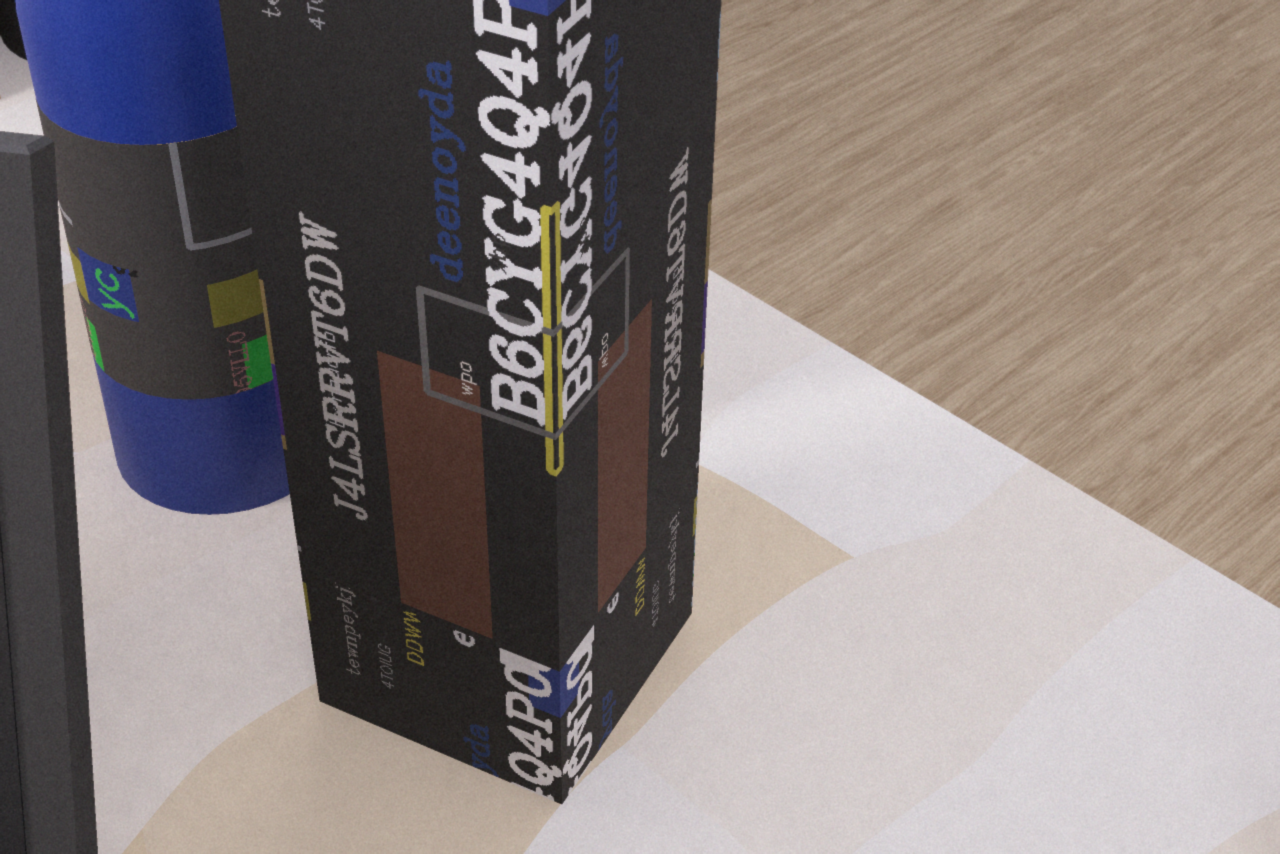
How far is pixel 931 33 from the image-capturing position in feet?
7.86

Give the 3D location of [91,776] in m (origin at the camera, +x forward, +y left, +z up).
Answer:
(0.320, 0.093, -0.059)

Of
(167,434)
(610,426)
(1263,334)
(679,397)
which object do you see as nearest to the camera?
(610,426)

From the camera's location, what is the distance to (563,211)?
1.074 ft

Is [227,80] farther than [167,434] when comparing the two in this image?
No

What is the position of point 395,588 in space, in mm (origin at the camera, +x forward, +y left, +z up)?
(409, 53, -35)

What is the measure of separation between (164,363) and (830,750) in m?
0.19

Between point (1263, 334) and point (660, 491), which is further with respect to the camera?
point (1263, 334)

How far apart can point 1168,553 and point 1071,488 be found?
0.108ft

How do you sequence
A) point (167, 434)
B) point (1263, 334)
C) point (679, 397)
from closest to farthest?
point (679, 397) → point (167, 434) → point (1263, 334)

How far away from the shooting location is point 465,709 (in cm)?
42.4

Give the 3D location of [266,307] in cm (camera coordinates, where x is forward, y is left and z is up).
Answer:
(37.3, 7.4, 2.4)

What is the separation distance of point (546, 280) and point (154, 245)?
14.9 centimetres

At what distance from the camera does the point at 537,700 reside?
1.341 feet

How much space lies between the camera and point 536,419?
356mm

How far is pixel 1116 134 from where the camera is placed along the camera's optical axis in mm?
2217

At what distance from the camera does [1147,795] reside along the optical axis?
1.424 ft

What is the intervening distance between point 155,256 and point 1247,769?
0.28 meters

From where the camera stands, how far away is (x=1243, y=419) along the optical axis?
1.82 meters

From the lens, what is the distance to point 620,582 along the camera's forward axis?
41.7 cm

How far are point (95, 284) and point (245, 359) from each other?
0.04m

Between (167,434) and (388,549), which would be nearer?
(388,549)

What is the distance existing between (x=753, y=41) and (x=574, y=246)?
209.2 centimetres
